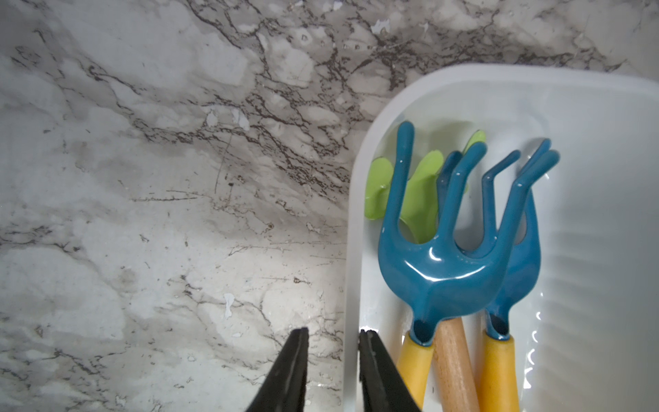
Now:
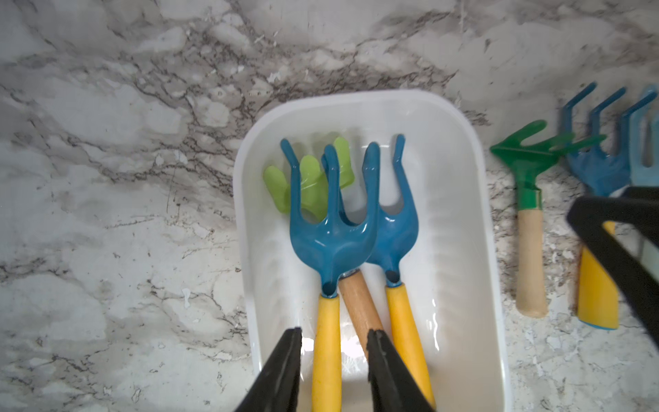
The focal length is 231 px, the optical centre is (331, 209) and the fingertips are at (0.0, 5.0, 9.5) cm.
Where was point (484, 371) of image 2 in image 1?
out of view
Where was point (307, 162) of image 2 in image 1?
[429, 160]
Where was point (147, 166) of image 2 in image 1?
[195, 125]
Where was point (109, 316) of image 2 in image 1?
[129, 313]
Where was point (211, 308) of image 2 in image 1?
[258, 323]
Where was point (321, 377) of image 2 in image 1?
out of view
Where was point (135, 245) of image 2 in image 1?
[169, 229]
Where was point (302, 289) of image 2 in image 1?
[377, 317]
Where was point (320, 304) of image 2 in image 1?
[408, 348]
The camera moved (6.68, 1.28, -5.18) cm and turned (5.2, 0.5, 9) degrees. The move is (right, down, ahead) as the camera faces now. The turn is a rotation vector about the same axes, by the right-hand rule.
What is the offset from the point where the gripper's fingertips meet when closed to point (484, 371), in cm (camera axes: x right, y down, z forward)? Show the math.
Same point in image 1: out of view, so can't triangulate
Estimated depth ≈ 17.4 cm
Right of the camera ≈ 11.5 cm
Down from the camera ≈ 11.5 cm
Offset = (right, down, depth) - fingertips = (11.5, 11.5, 17.4) - (0.0, 5.0, 9.5) = (11.5, 6.5, 7.9) cm
Would the fingertips close on that exact spot? no
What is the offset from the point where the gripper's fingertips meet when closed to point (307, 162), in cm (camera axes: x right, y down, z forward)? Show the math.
Same point in image 1: (429, 160)
Lens distortion: small
With the camera's turn undone = (429, 160) rotated by (-5.2, -0.5, -9) degrees = (418, 167)
Parallax in x = 418 - 307 = 111 px
Pixels from centre = 418 - 331 = 87 px
Depth = (focal length × move right - pixels from centre × move ahead) / parallax = (231 × 6.68 - 87 × (-5.18)) / 111 = (1543.08 - (-450.66)) / 111 = 1993.74 / 111 = 18.0 cm
Right of the camera ≈ -1.9 cm
Down from the camera ≈ -3.4 cm
Offset = (right, down, depth) - fingertips = (-1.9, -3.4, 18.0) - (0.0, 5.0, 9.5) = (-1.9, -8.4, 8.5) cm
Would the fingertips close on that exact spot? no
